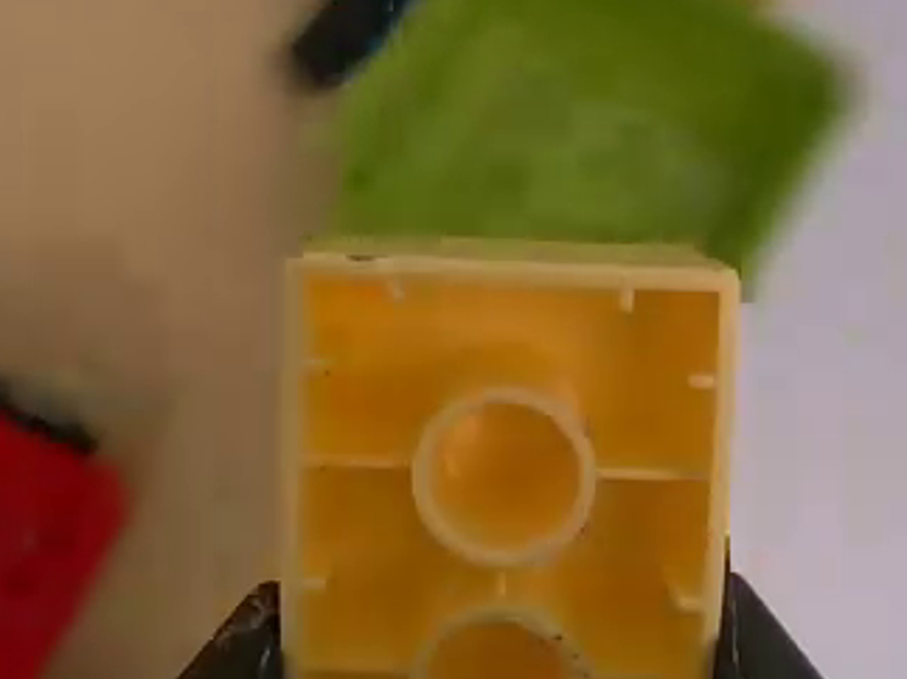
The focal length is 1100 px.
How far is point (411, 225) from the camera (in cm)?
18.2
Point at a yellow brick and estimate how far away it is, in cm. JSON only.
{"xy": [506, 587], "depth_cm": 8.3}
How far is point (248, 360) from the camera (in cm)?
20.1
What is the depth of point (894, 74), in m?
0.216
